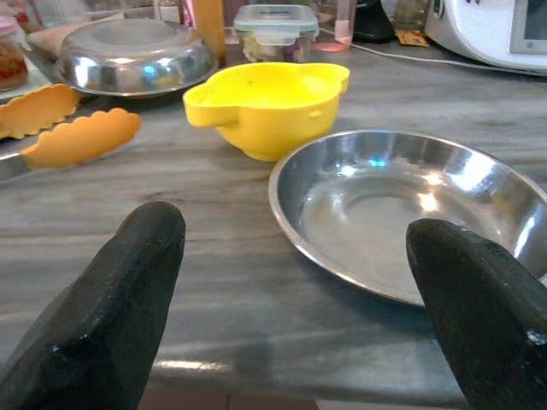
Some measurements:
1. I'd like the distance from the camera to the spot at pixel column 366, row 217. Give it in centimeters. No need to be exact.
23
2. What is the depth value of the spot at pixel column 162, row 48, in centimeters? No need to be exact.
35
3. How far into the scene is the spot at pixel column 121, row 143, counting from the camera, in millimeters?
286
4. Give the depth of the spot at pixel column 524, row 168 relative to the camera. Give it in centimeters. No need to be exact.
27
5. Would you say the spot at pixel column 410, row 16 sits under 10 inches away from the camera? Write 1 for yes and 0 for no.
0
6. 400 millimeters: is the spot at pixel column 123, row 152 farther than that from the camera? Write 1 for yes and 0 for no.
0
